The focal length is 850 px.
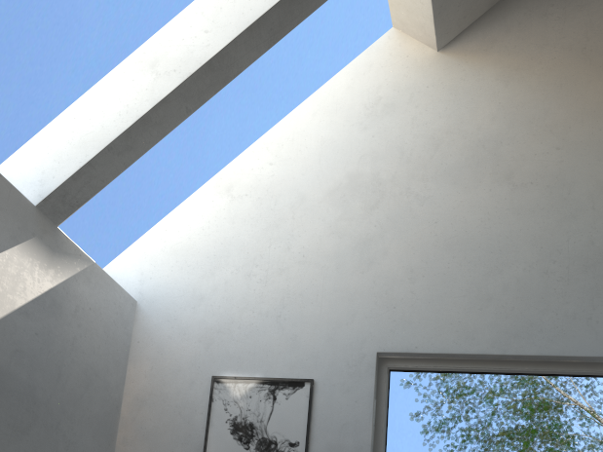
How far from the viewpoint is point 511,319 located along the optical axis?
3654 millimetres

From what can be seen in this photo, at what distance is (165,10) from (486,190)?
8.39m

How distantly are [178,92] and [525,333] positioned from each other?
1.71m

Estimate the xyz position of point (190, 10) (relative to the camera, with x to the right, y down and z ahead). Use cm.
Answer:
(-43, -84, 345)

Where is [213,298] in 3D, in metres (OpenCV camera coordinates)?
(-0.41, 0.34, 4.00)

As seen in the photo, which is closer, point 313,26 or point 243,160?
point 243,160

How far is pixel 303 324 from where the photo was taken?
3841mm

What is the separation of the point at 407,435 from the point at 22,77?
9.09 metres

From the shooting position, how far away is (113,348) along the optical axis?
380cm

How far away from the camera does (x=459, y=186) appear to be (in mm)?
3982

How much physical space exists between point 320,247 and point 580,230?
111 cm

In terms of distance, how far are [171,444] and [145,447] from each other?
128 millimetres

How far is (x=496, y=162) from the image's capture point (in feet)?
13.1

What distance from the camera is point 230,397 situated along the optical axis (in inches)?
148

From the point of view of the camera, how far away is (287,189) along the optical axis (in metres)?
4.17

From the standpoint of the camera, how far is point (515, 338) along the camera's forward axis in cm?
361

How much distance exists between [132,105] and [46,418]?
4.14 ft

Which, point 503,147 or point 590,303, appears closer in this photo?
point 590,303

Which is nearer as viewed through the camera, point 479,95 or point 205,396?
point 205,396

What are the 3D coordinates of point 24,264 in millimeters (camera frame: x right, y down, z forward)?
(-1030, 138, 3110)

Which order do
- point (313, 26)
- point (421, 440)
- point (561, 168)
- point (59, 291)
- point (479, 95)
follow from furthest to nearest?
point (313, 26) → point (479, 95) → point (561, 168) → point (421, 440) → point (59, 291)

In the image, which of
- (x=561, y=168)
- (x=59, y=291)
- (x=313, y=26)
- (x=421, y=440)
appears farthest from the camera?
(x=313, y=26)

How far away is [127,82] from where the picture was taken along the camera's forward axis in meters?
3.37
